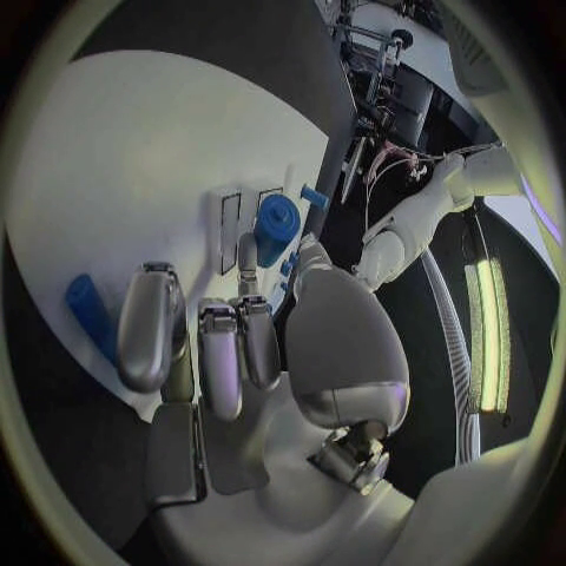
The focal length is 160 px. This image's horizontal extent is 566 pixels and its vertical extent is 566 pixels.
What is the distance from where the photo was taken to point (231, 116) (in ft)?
0.27

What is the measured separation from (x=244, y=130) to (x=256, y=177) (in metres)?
0.04

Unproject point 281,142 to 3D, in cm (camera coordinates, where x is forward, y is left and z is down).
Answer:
(14.0, -0.3, -11.7)

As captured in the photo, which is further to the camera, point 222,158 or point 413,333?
point 413,333

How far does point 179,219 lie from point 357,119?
668mm

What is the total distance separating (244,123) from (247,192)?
0.04 m

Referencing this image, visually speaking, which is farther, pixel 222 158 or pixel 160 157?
pixel 222 158

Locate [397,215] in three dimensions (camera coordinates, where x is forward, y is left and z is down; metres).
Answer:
(0.291, -0.275, -0.124)

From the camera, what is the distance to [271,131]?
121 mm

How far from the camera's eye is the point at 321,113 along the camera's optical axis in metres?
0.19

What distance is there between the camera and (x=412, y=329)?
4.008 feet

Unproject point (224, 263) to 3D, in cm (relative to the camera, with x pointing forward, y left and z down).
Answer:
(12.9, 4.6, -1.3)

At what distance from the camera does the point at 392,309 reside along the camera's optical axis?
1.31m

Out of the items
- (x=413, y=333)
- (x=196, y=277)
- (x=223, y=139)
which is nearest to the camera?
(x=223, y=139)

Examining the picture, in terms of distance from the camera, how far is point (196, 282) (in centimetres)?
12.1

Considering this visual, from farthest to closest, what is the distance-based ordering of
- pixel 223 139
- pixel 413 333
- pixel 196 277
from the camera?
pixel 413 333 > pixel 196 277 > pixel 223 139

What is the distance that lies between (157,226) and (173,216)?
0.01m

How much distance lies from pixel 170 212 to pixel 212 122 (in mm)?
51

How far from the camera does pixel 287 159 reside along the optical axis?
166mm

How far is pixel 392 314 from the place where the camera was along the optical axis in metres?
1.27

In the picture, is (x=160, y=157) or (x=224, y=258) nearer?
(x=160, y=157)

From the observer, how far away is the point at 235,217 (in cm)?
11.5

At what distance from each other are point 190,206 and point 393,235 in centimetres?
35.9
